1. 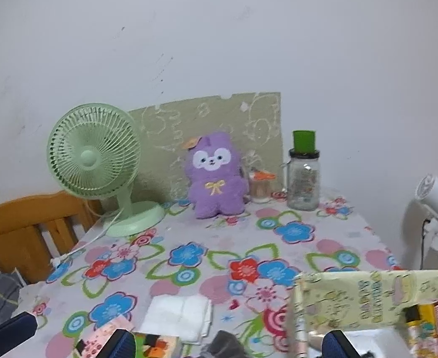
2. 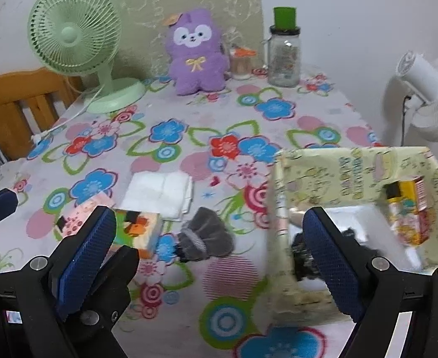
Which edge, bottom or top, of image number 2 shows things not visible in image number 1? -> Bottom.
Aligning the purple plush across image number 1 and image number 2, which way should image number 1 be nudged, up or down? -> Up.
